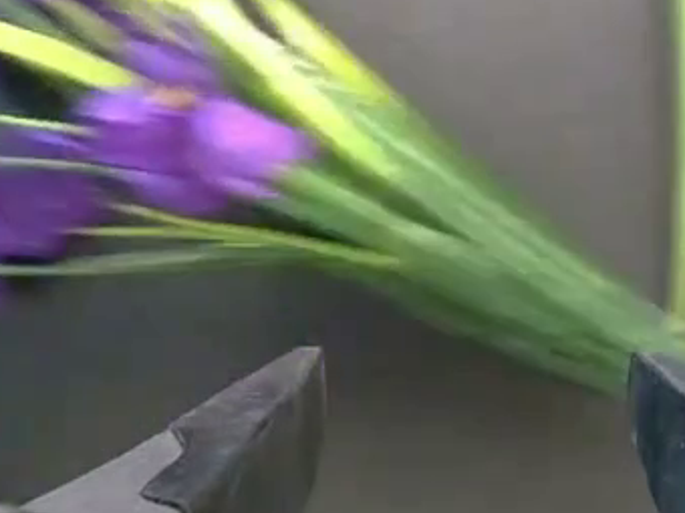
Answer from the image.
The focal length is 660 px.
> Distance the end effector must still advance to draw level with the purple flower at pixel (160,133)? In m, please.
0.019 meters
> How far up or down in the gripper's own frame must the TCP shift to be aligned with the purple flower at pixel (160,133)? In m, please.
up: 0.039 meters
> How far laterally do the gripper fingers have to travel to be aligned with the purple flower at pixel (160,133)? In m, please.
left: 0.057 meters
